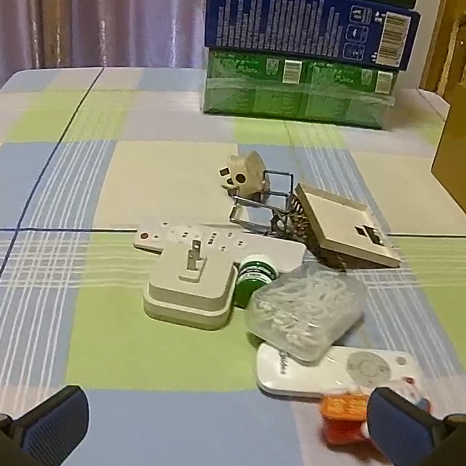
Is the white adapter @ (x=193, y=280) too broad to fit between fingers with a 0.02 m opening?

yep

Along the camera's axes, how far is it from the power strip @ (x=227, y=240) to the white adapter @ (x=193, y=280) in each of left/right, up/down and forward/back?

0.024 m to the left, then 0.033 m down, then 0.059 m back

